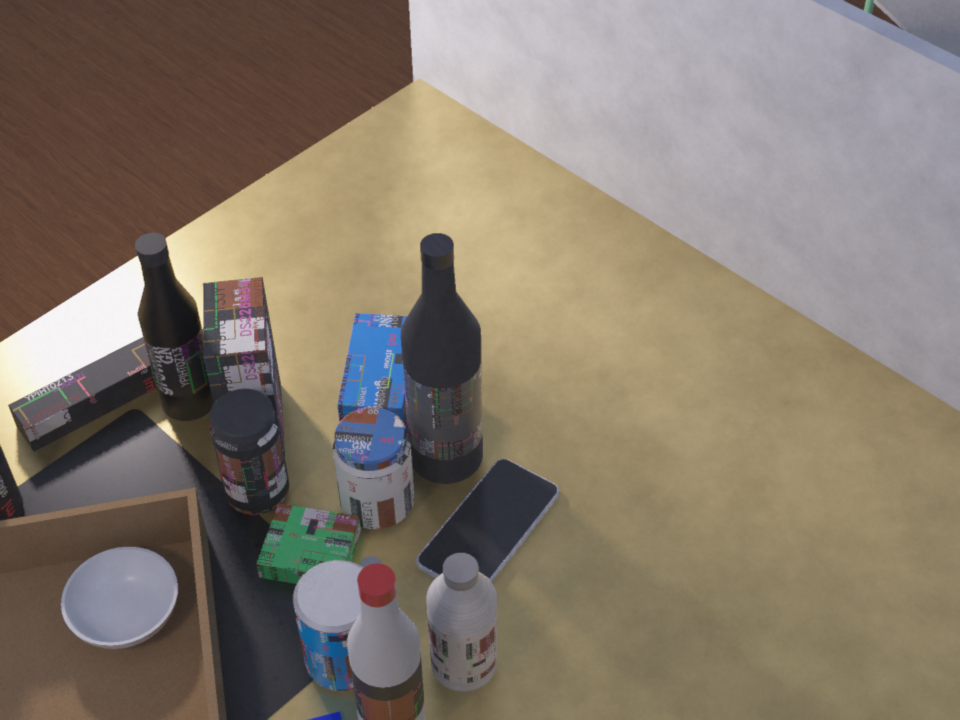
Operator: Work out how far the surface at column 271, row 700 is from the camera's viewpoint.
Robot: Approximately 1.35 m.
Operator: In this picture, how far from the camera is the box located at column 240, row 341?
Robot: It's about 1.41 m away.
Operator: What's the distance to the bottle located at column 462, row 625 from the camera position?
Robot: I'd say 1.27 m.
Operator: Work out how far the surface at column 486, row 525 is from the camera's viewpoint.
Robot: Around 1.46 m.
Operator: Please report the distance between the lens and the surface at column 473, row 593.
Robot: The surface at column 473, row 593 sits about 1.26 m away.
